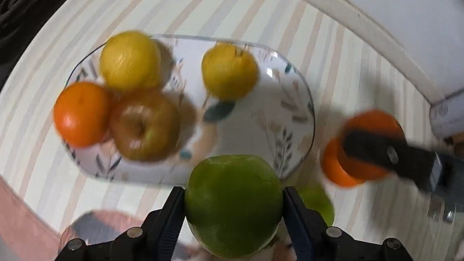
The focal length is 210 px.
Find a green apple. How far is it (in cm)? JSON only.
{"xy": [234, 206], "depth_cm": 9.5}
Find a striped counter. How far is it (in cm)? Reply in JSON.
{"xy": [301, 12], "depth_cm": 30.1}
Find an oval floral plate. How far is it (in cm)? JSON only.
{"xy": [296, 121], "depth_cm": 23.2}
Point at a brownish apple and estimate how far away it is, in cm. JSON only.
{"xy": [146, 129], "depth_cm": 15.4}
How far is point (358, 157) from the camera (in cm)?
11.7
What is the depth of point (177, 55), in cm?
22.5
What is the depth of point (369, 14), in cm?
27.6
